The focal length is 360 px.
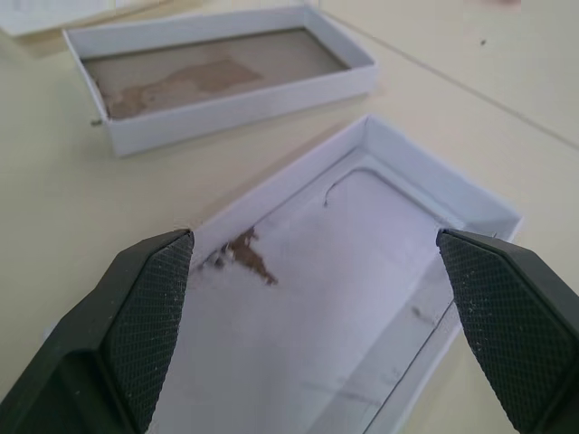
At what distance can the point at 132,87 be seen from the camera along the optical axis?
236mm

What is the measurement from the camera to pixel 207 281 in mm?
166

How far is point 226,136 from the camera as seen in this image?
0.741 ft

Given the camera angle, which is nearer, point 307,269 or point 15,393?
point 15,393

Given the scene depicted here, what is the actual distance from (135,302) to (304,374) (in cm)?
10.1

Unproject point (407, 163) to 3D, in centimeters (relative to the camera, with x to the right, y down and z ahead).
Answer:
(7.3, -3.2, 21.1)

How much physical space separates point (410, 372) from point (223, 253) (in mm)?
99

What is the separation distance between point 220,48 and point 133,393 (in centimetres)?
27.3

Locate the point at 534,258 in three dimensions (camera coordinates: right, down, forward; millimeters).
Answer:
(53, 9, 75)

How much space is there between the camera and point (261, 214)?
0.610 ft

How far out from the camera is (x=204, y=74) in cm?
25.6

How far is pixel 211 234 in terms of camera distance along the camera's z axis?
163 mm

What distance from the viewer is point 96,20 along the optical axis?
286mm

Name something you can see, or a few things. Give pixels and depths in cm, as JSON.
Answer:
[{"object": "lid", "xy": [345, 272], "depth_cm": 17.9}]

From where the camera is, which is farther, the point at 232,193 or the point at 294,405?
the point at 232,193

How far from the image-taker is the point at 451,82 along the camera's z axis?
308 mm

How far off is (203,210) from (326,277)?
7.3 cm

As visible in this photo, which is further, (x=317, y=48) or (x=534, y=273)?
(x=317, y=48)
